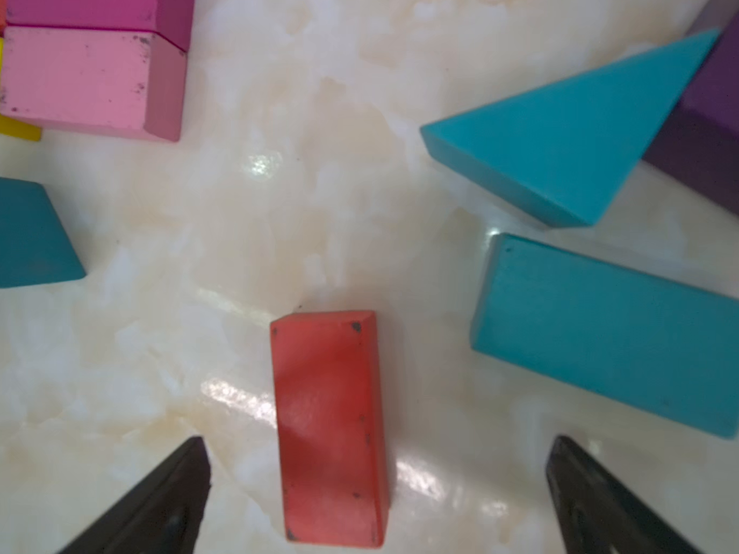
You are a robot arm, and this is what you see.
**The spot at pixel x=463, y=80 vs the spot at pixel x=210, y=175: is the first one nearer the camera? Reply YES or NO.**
YES

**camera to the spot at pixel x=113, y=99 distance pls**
~4.5 inches

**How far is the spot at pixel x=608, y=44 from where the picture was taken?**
~3.8 inches

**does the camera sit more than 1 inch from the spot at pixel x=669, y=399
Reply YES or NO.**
YES

